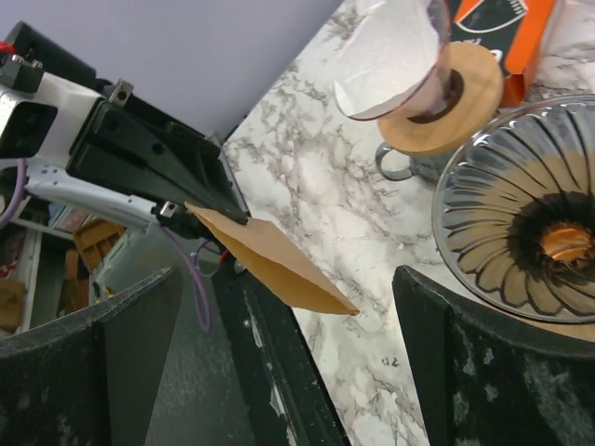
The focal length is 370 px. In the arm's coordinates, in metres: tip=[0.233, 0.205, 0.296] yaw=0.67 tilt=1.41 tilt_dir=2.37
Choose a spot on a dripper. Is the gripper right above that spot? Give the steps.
Dripper: at (521, 214)
Where the gripper would land: (481, 354)
Error right in the picture ~ 0.077 m
Error up in the picture ~ 0.059 m
Picture right, in the arm's axes = (cos(yaw), sin(yaw)) = (cos(0.67), sin(0.67)) = (0.784, 0.621)
Picture up, in the arm's axes = (-sin(yaw), cos(yaw)) = (-0.621, 0.784)
Move = error right * picture right + error up * picture up = 0.077 * (0.784, 0.621) + 0.059 * (-0.621, 0.784) = (0.024, 0.094) m
Target = tip + move = (0.233, 0.205) + (0.024, 0.094) = (0.257, 0.299) m
Distance to move = sqrt(0.024**2 + 0.094**2) = 0.097 m
Lined up (within 0.02 m)? 0.097 >= 0.02, so no
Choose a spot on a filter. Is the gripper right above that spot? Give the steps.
Filter: at (271, 259)
Where the gripper would land: (481, 354)
Error right in the picture ~ -0.051 m
Error up in the picture ~ 0.034 m
Picture right, in the arm's axes = (cos(yaw), sin(yaw)) = (cos(0.67), sin(0.67)) = (0.784, 0.621)
Picture up, in the arm's axes = (-sin(yaw), cos(yaw)) = (-0.621, 0.784)
Move = error right * picture right + error up * picture up = -0.051 * (0.784, 0.621) + 0.034 * (-0.621, 0.784) = (-0.061, -0.005) m
Target = tip + move = (0.233, 0.205) + (-0.061, -0.005) = (0.172, 0.200) m
Distance to move = sqrt((-0.061)**2 + (-0.005)**2) = 0.061 m
Lined up (within 0.02 m)? 0.061 >= 0.02, so no
